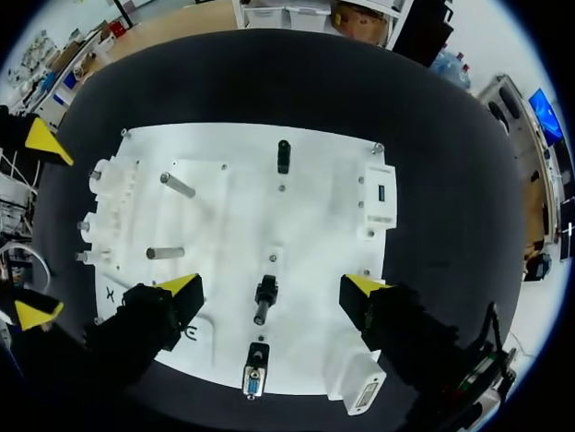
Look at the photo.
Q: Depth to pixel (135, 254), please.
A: 141 millimetres.
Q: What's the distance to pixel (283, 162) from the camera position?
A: 125 millimetres.
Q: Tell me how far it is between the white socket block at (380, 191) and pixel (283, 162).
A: 75 millimetres.
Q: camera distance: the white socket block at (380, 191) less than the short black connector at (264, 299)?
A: No.
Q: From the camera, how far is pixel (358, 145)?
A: 162 millimetres.
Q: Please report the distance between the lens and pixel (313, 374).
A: 130 millimetres.
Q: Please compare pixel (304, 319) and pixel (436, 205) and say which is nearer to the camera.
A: Pixel (304, 319).
